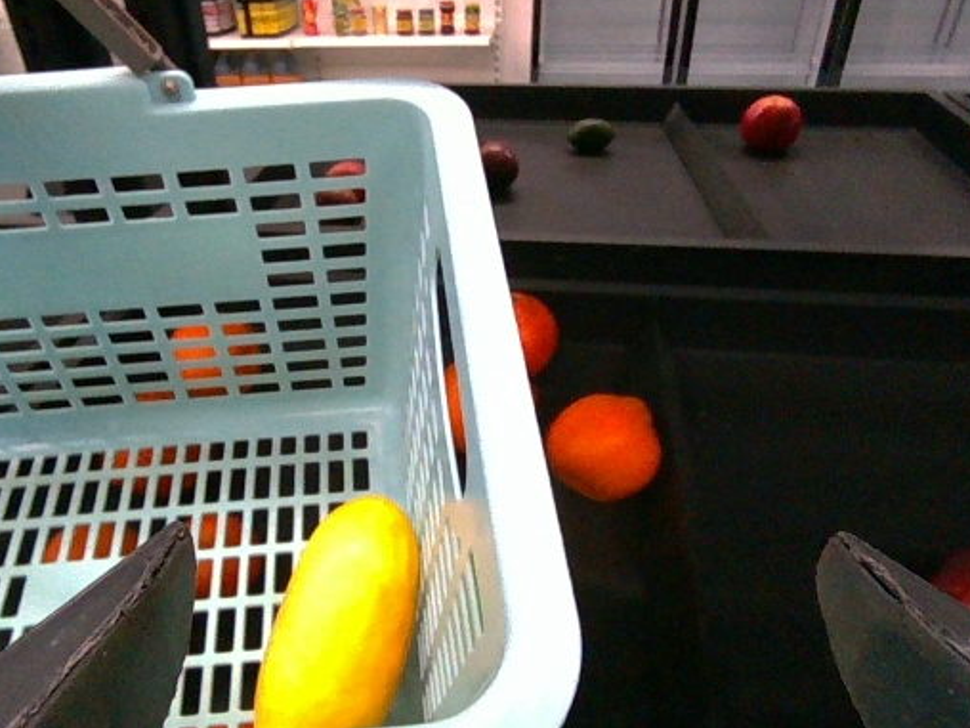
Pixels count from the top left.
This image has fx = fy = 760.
Give me the side offset to the mango at pixel (338, 616), measured from the fingertips. [centimetres] 5 cm to the left
Tool tip moves 6 cm along its heading. Still short of the mango at pixel (338, 616) afterwards? Yes
